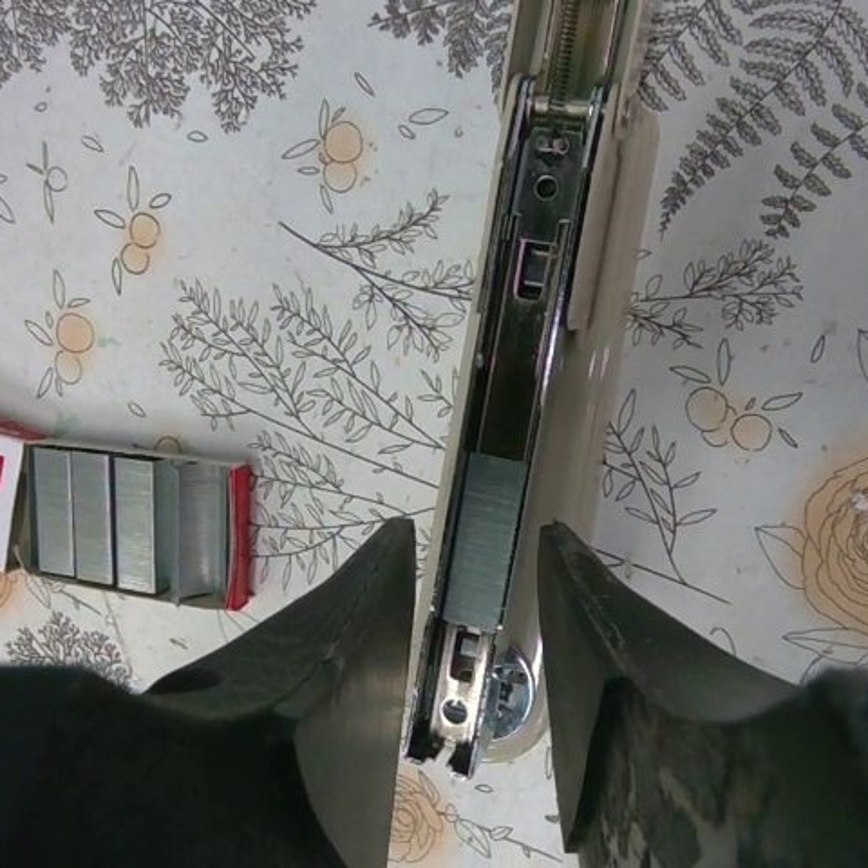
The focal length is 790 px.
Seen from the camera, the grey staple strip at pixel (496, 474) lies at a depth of 6.0 in.
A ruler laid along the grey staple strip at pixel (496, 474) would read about 1.4 in.
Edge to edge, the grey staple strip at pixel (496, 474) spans 0.5 in.
